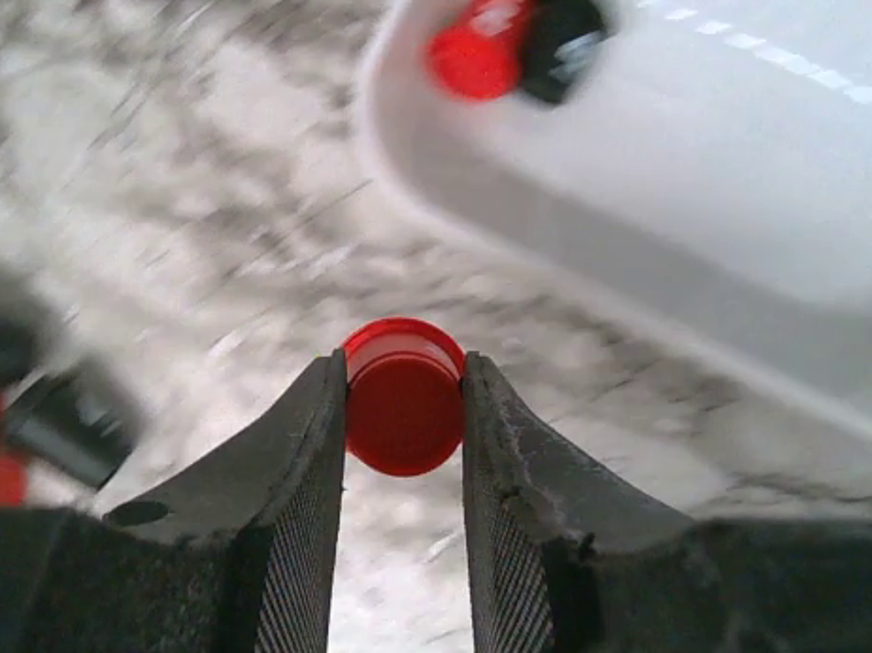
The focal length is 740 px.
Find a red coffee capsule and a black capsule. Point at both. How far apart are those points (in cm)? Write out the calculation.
Red coffee capsule: at (404, 423), depth: about 14.6 cm
Black capsule: at (569, 27), depth: about 28.7 cm
Difference in the image plane: about 14.2 cm
Depth difference = 28.7 - 14.6 = 14.1 cm
Total distance = sqrt(difference in the image plane^2 + depth difference^2) = sqrt(14.2^2 + 14.1^2) = 20.0 cm
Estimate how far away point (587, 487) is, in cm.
8.2
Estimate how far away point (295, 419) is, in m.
0.106
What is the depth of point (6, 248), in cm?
30.9
